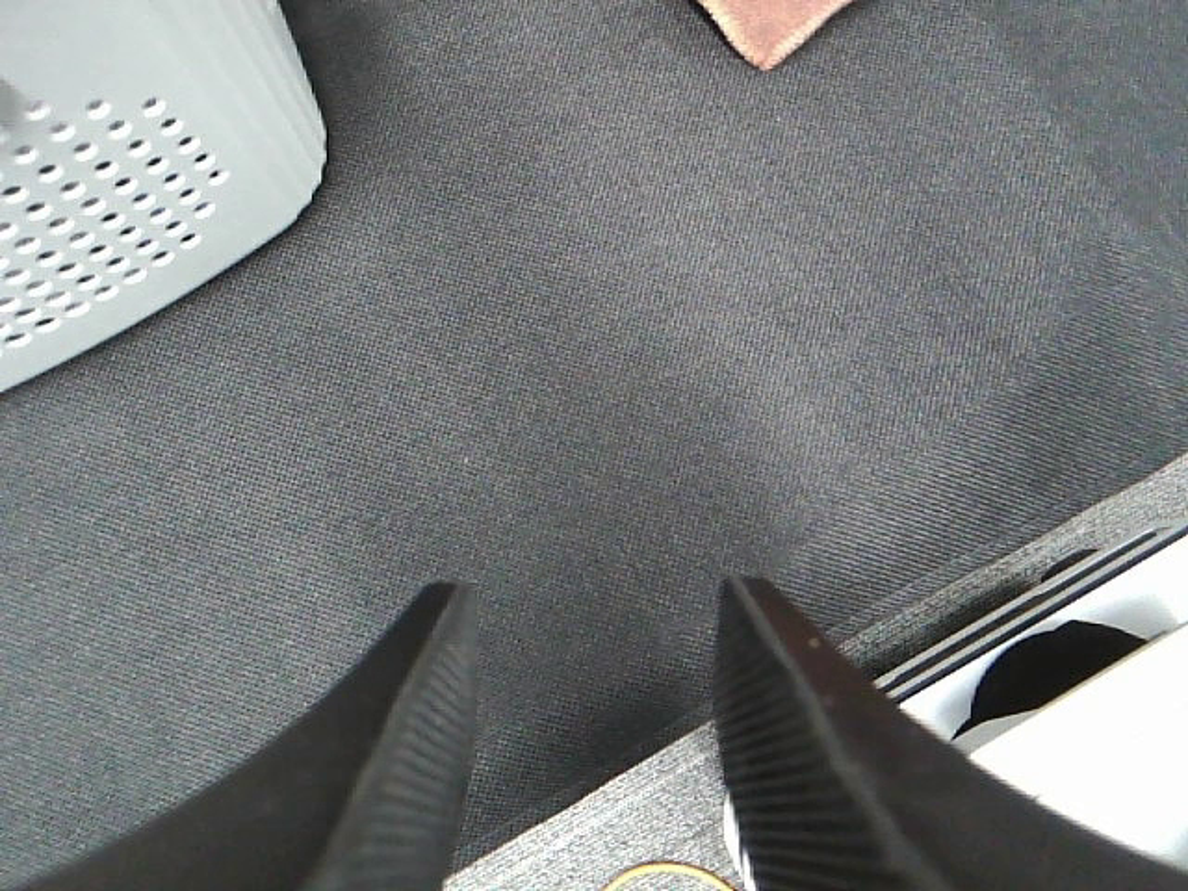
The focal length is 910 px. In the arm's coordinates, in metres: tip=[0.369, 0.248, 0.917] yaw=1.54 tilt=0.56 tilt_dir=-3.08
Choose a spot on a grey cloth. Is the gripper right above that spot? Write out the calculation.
Grey cloth: at (628, 316)
Going straight down, the gripper lands at: (608, 611)
Error right in the picture: about 0.006 m
Error up in the picture: about 0.101 m
Picture right, in the arm's axes = (cos(yaw), sin(yaw)) = (cos(1.54), sin(1.54)) = (0.031, 1.000)
Picture up, in the arm's axes = (-sin(yaw), cos(yaw)) = (-1.000, 0.031)
Move = error right * picture right + error up * picture up = 0.006 * (0.031, 1.000) + 0.101 * (-1.000, 0.031) = (-0.101, 0.009) m
Target = tip + move = (0.369, 0.248) + (-0.101, 0.009) = (0.268, 0.257) m
Distance to move = sqrt((-0.101)^2 + 0.009^2) = 0.101 m
Lined up (within 0.02 m)? 0.101 >= 0.02, so no
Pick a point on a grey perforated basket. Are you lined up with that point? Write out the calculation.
Grey perforated basket: at (162, 138)
Going straight down, the gripper lands at: (608, 611)
Error right in the picture: about -0.116 m
Error up in the picture: about 0.120 m
Picture right, in the arm's axes = (cos(yaw), sin(yaw)) = (cos(1.54), sin(1.54)) = (0.031, 1.000)
Picture up, in the arm's axes = (-sin(yaw), cos(yaw)) = (-1.000, 0.031)
Move = error right * picture right + error up * picture up = -0.116 * (0.031, 1.000) + 0.120 * (-1.000, 0.031) = (-0.124, -0.112) m
Target = tip + move = (0.369, 0.248) + (-0.124, -0.112) = (0.245, 0.136) m
Distance to move = sqrt((-0.124)^2 + (-0.112)^2) = 0.167 m
Lined up (within 0.02 m)? 0.167 >= 0.02, so no
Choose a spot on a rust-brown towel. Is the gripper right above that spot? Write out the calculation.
Rust-brown towel: at (765, 36)
Going straight down, the gripper lands at: (608, 611)
Error right in the picture: about 0.056 m
Error up in the picture: about 0.208 m
Picture right, in the arm's axes = (cos(yaw), sin(yaw)) = (cos(1.54), sin(1.54)) = (0.031, 1.000)
Picture up, in the arm's axes = (-sin(yaw), cos(yaw)) = (-1.000, 0.031)
Move = error right * picture right + error up * picture up = 0.056 * (0.031, 1.000) + 0.208 * (-1.000, 0.031) = (-0.206, 0.062) m
Target = tip + move = (0.369, 0.248) + (-0.206, 0.062) = (0.163, 0.310) m
Distance to move = sqrt((-0.206)^2 + 0.062^2) = 0.215 m
Lined up (within 0.02 m)? 0.215 >= 0.02, so no
